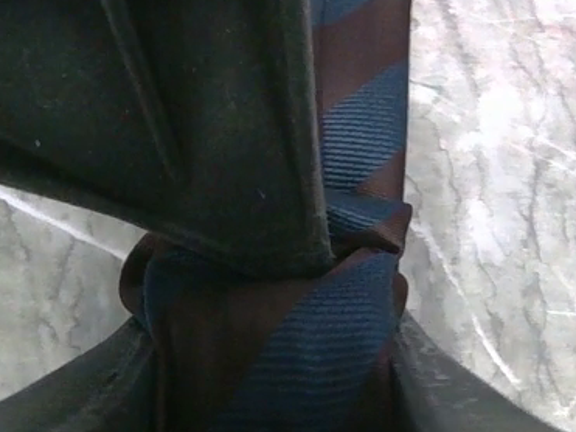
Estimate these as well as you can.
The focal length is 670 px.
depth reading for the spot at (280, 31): 8.8 cm
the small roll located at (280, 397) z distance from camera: 11.2 cm
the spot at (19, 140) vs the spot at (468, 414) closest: The spot at (468, 414)
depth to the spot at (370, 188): 15.6 cm
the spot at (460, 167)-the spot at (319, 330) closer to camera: The spot at (319, 330)
